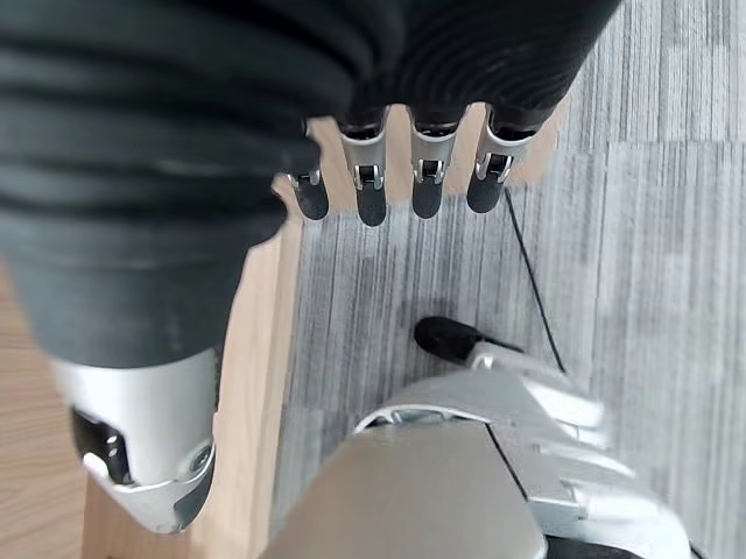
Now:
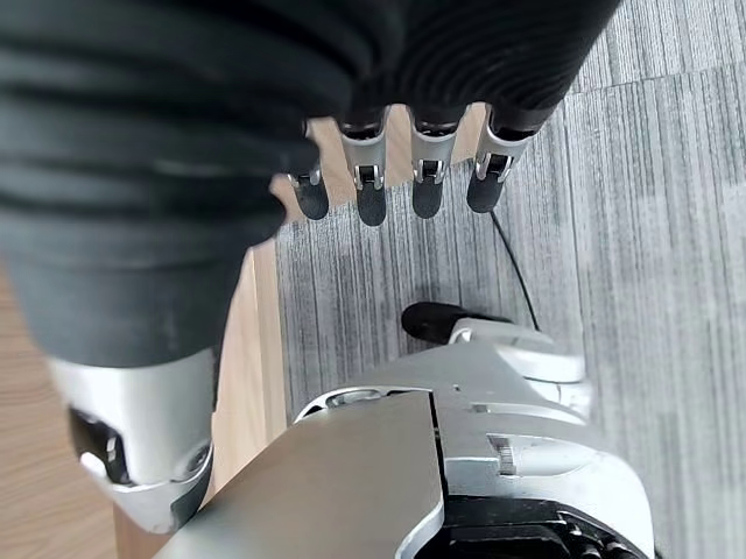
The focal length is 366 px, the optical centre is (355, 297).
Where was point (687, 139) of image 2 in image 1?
[720, 206]
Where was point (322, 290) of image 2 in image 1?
[339, 288]
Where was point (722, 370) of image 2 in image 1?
[719, 435]
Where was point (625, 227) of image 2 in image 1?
[648, 279]
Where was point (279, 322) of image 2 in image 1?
[291, 311]
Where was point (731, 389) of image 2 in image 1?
[725, 454]
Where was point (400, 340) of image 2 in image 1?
[409, 350]
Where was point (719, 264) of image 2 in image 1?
[733, 331]
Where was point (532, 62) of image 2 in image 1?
on the gripper
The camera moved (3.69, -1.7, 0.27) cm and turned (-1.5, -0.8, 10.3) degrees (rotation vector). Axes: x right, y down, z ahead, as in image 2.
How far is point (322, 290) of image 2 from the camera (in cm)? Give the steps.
Match in image 1: (339, 288)
Lens distortion: small
Corrected for the turn = (339, 288) rotated by (1.5, 0.8, -10.3) degrees = (342, 281)
Disparity in x = 342 - 322 = 20 px
Pixels from centre = 342 - 355 = -13 px
Depth = (focal length * move right - pixels from centre * move ahead) / disparity = (366 * 3.69 - (-13) * 0.27) / 20 = (1350.54 - (-3.51)) / 20 = 1354.05 / 20 = 67.7 cm
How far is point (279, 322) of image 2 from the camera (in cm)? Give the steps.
Match in image 1: (291, 311)
Lens distortion: small
Corrected for the turn = (291, 311) rotated by (1.5, 0.8, -10.3) degrees = (299, 312)
Disparity in x = 299 - 279 = 20 px
Pixels from centre = 299 - 355 = -56 px
Depth = (focal length * move right - pixels from centre * move ahead) / disparity = (366 * 3.69 - (-56) * 0.27) / 20 = (1350.54 - (-15.12)) / 20 = 1365.66 / 20 = 68.3 cm
